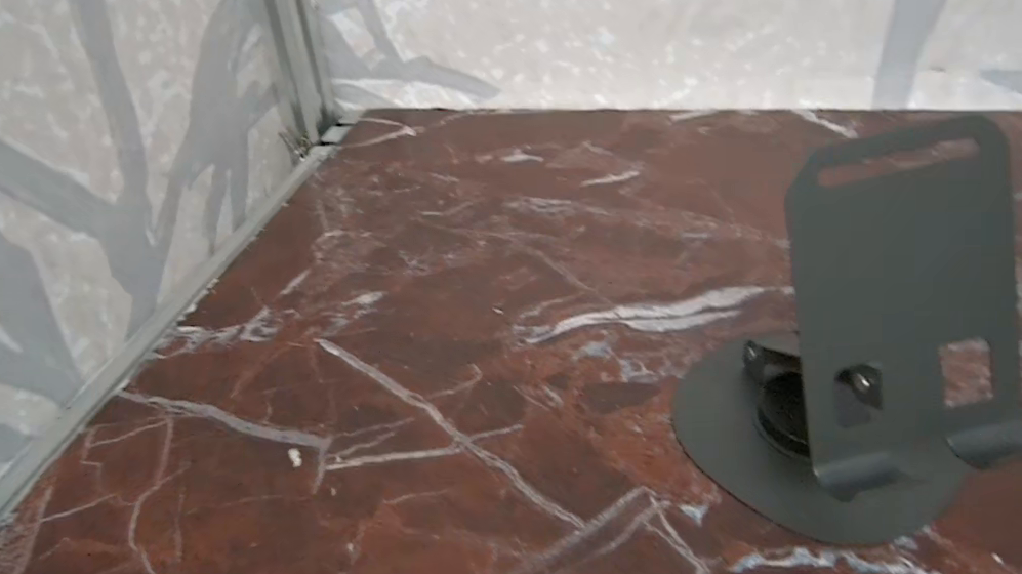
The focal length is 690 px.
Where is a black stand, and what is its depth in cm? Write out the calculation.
Location: (823, 423)
Edge pixels: (831, 145), (859, 544)
Apparent span = √((859 - 831)² + (544 - 145)²) = 400 px
True span ≈ 11.0 cm
Distance = focal length · true span / apparent span = 690 · 11.0 / 400 = 19.0 cm
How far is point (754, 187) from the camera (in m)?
0.344
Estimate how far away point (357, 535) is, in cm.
22.5
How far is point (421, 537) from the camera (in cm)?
22.1
